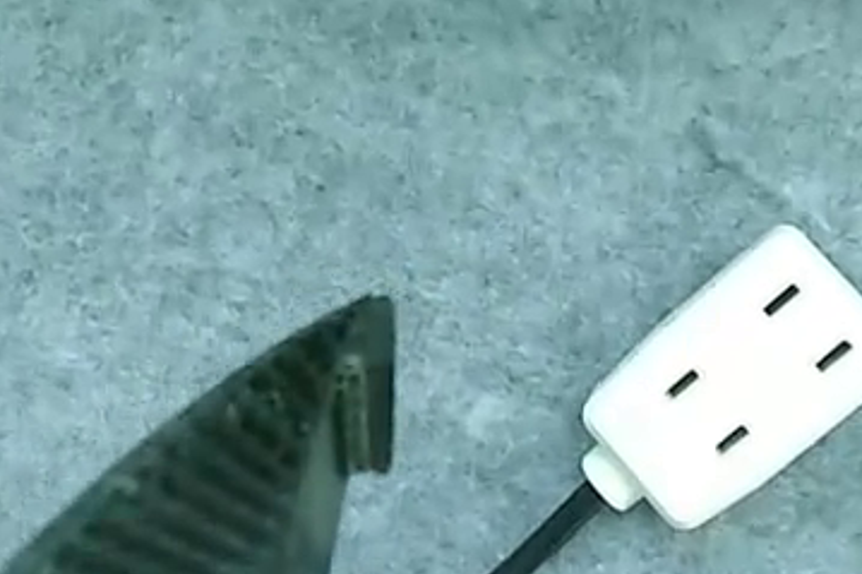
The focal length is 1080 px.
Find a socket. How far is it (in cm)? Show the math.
Position in the image: (743, 378)
Edges: (604, 495), (852, 286)
Size in pixels = √((852 − 604)² + (495 − 286)²) = 324 px
True size ≈ 5.9 cm
Distance = focal length × true size / size in pixels = 1080 × 5.9 / 324 = 19.7 cm
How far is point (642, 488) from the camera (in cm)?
19.2
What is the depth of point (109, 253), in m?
0.231
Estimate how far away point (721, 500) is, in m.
0.185
